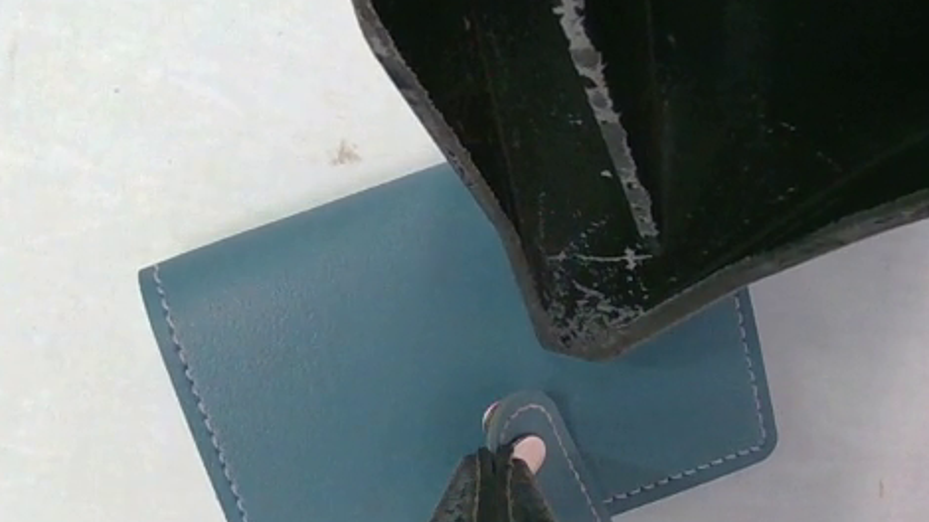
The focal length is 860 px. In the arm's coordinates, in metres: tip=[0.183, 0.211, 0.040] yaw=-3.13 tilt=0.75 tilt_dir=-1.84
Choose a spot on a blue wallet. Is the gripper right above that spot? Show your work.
Blue wallet: at (344, 333)
Spot straight below the gripper: (455, 432)
Gap right in the image ≈ -0.025 m
Gap up in the image ≈ 0.024 m
Image right, in the arm's axes = (cos(yaw), sin(yaw)) = (cos(-3.13), sin(-3.13)) = (-1.000, -0.012)
Image up, in the arm's axes = (-sin(yaw), cos(yaw)) = (0.012, -1.000)
Move = gap right × image right + gap up × image up = -0.025 × (-1.000, -0.012) + 0.024 × (0.012, -1.000) = (0.025, -0.024) m
Goal = tip + move = (0.183, 0.211) + (0.025, -0.024) = (0.208, 0.187) m
Distance to move = √(0.025² + (-0.024)²) = 0.035 m
Lined up (within 0.02 m)? 0.035 ≥ 0.02, so no
